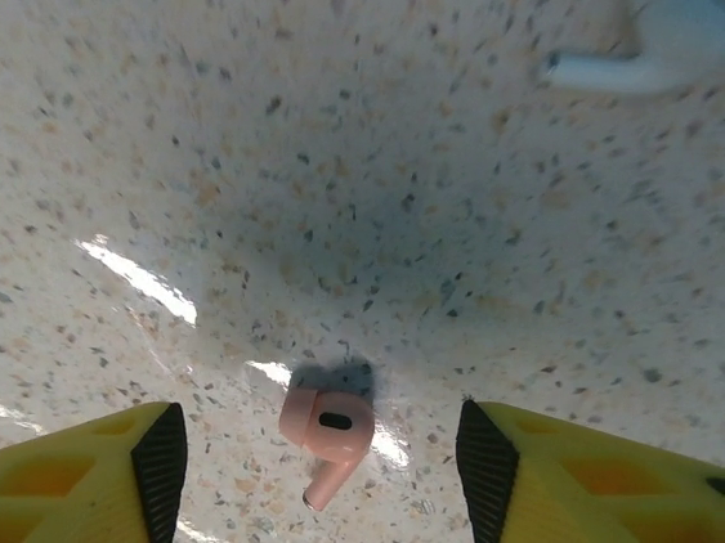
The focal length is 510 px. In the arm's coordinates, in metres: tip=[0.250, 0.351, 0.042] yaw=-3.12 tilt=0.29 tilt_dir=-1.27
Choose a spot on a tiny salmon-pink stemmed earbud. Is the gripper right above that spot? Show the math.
Tiny salmon-pink stemmed earbud: at (323, 430)
Spot straight below the gripper: (330, 366)
Error right in the image ≈ 0.000 m
Error up in the image ≈ -0.010 m
Image right, in the arm's axes = (cos(yaw), sin(yaw)) = (cos(-3.12), sin(-3.12)) = (-1.000, -0.022)
Image up, in the arm's axes = (-sin(yaw), cos(yaw)) = (0.022, -1.000)
Move = error right × image right + error up × image up = 0.000 × (-1.000, -0.022) + (-0.010) × (0.022, -1.000) = (0.000, 0.010) m
New position = tip + move = (0.250, 0.351) + (0.000, 0.010) = (0.250, 0.361) m
Length of the move = √(0.000² + 0.010²) = 0.010 m
Lined up (within 0.02 m)? 0.010 < 0.02, so yes
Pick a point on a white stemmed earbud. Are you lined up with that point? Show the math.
White stemmed earbud: at (661, 35)
Spot straight below the gripper: (330, 366)
Error right in the image ≈ 0.061 m
Error up in the image ≈ 0.071 m
Image right, in the arm's axes = (cos(yaw), sin(yaw)) = (cos(-3.12), sin(-3.12)) = (-1.000, -0.022)
Image up, in the arm's axes = (-sin(yaw), cos(yaw)) = (0.022, -1.000)
Move = error right × image right + error up × image up = 0.061 × (-1.000, -0.022) + 0.071 × (0.022, -1.000) = (-0.059, -0.072) m
New position = tip + move = (0.250, 0.351) + (-0.059, -0.072) = (0.191, 0.279) m
Length of the move = √((-0.059)² + (-0.072)²) = 0.093 m
Lined up (within 0.02 m)? 0.093 ≥ 0.02, so no
